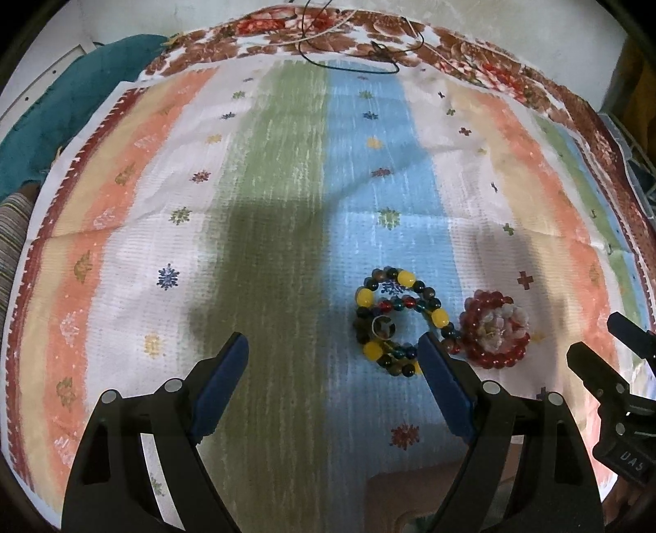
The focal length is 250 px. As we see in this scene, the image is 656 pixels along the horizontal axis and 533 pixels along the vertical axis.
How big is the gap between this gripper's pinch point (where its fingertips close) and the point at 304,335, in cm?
4.5

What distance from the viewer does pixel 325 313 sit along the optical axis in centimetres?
17.8

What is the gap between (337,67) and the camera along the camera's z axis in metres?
0.350

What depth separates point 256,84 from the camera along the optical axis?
308 mm

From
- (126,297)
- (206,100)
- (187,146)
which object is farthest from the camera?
(206,100)

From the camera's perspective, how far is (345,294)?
18.5cm

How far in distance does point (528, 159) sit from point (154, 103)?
0.664m

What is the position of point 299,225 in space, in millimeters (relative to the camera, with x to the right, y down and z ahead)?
(-28, -38, 207)

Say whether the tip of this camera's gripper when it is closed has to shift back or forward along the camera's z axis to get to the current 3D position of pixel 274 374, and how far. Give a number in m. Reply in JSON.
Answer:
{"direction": "forward", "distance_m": 0.025}

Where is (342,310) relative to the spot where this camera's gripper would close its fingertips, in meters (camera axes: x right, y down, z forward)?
(0.007, -0.006, 0.049)

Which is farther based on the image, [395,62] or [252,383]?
[395,62]

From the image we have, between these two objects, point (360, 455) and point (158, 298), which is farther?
point (158, 298)

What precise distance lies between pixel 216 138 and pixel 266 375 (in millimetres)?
263

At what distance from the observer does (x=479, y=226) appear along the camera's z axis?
8.51 inches

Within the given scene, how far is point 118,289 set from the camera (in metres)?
0.165

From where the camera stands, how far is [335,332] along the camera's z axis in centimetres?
17.3

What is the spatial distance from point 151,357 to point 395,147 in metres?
0.314

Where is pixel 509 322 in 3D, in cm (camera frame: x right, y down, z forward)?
(14.6, 4.2, 16.8)

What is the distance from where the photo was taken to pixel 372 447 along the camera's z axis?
13.9cm

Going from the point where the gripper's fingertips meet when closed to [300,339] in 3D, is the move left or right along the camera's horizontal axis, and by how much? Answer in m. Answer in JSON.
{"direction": "left", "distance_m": 0.022}

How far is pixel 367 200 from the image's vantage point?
0.220 metres

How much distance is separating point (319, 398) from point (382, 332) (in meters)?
0.064

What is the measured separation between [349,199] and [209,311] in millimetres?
151

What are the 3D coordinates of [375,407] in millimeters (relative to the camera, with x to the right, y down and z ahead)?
(30, 93, 152)

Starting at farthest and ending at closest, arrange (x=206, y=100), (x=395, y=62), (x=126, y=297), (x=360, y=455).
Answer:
(x=395, y=62) > (x=206, y=100) > (x=126, y=297) > (x=360, y=455)

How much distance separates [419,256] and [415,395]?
0.111m

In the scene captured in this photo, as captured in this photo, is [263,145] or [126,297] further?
[263,145]
